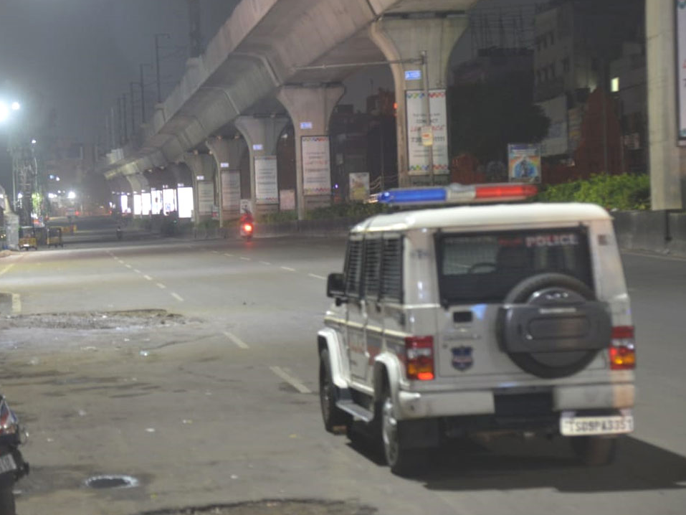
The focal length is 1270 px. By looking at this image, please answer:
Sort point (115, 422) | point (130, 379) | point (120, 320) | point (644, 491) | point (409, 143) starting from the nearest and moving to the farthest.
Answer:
1. point (644, 491)
2. point (115, 422)
3. point (130, 379)
4. point (120, 320)
5. point (409, 143)

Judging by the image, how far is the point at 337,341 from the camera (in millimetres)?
10622

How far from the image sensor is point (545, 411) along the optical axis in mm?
8607

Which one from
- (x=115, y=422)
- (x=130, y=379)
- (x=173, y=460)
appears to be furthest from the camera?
(x=130, y=379)

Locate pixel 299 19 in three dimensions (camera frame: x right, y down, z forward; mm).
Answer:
(-1945, -10578, 56362)

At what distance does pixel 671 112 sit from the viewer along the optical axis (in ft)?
104

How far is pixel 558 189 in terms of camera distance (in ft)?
139

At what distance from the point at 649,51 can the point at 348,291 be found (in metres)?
24.0

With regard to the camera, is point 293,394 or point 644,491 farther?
point 293,394

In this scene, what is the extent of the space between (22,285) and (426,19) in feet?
66.7

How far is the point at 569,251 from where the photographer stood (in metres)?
8.79

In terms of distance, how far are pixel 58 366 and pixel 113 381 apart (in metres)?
1.99

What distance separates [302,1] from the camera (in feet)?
170

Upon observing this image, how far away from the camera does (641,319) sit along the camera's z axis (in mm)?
19277

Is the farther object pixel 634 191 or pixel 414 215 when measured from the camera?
pixel 634 191

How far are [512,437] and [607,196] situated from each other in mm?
30015

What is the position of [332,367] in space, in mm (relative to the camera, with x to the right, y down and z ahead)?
(-84, 912, 10546)

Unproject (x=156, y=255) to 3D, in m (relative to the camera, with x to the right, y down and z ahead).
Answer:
(-8.08, -0.08, 54.88)

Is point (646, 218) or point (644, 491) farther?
point (646, 218)

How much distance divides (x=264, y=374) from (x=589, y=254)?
7266 millimetres

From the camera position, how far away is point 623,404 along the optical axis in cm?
868

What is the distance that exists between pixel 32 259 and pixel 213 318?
132 ft

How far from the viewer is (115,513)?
8.30 meters
